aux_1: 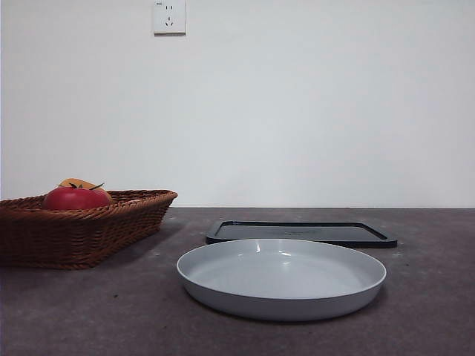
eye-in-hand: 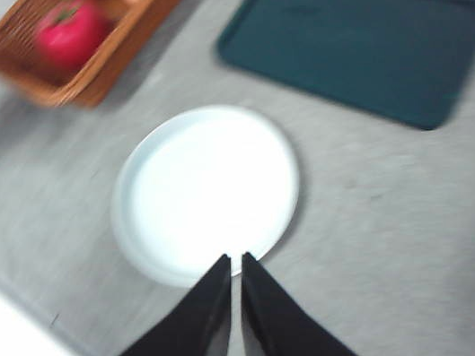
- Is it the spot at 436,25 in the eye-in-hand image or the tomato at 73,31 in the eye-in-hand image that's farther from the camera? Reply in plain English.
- I think the tomato at 73,31 in the eye-in-hand image.
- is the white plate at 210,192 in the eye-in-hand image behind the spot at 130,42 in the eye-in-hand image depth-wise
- No
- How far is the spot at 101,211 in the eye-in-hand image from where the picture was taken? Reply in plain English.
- Depth: 43.6cm.
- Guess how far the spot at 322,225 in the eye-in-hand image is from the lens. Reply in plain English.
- Estimated at 36.6cm.
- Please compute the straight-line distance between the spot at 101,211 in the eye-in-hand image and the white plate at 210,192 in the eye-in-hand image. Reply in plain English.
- I get 12.5cm.
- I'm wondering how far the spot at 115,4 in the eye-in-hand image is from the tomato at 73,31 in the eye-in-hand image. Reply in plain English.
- That's roughly 10.7cm.
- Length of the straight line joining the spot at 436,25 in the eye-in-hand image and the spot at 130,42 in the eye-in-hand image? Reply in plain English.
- Best guess: 33.8cm.
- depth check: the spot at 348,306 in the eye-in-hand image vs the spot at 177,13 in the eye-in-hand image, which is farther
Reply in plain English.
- Looks like the spot at 177,13 in the eye-in-hand image.
